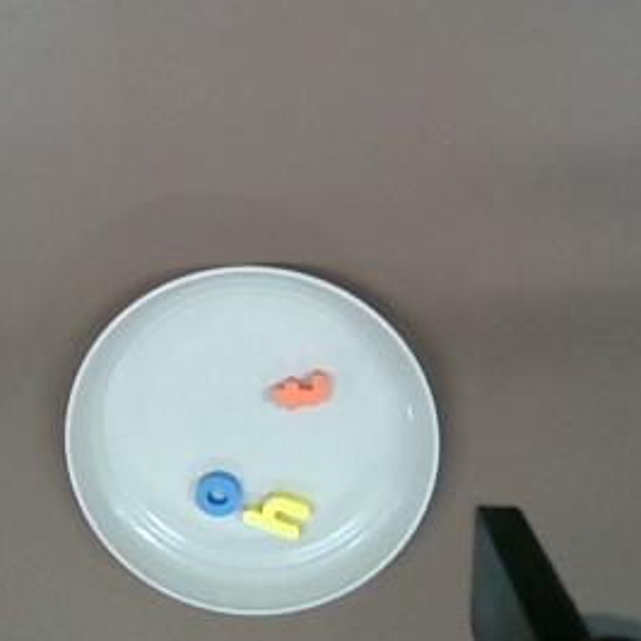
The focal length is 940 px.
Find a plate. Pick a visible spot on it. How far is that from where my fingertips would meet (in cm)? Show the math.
Where the fingertips would meet: pixel (207, 526), depth ~ 16.4 cm
Plate: pixel (196, 386), depth ~ 51.1 cm
Ahead = object depth - fingertip depth = 51.1 - 16.4 = 34.7 cm
Right of the fingertips ~ -2.9 cm
Down from the fingertips ~ 5.0 cm
Straight-line distance = sqrt(ahead**2 + right**2 + down**2) = sqrt(34.7**2 + (-2.9)**2 + 5.0**2) = 35.2 cm
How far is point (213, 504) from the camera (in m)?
0.518
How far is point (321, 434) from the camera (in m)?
0.513
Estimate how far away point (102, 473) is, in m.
0.511
